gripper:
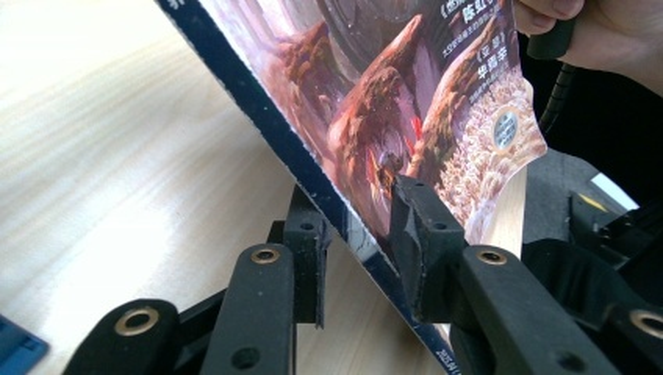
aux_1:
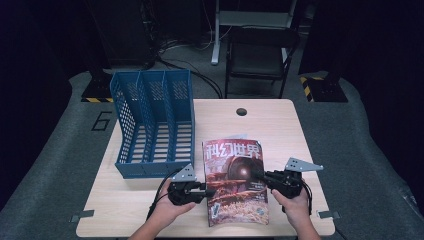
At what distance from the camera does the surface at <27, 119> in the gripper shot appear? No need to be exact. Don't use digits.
Twenty-one centimetres

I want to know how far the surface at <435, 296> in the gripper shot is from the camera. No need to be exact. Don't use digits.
Eight centimetres

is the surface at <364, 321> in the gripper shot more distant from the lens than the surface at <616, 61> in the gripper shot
No

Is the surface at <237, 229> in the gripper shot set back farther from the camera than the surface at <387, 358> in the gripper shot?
Yes

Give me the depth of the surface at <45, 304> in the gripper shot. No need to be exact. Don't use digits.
Fifteen centimetres

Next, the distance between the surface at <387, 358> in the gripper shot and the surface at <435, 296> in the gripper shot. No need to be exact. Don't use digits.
Eleven centimetres

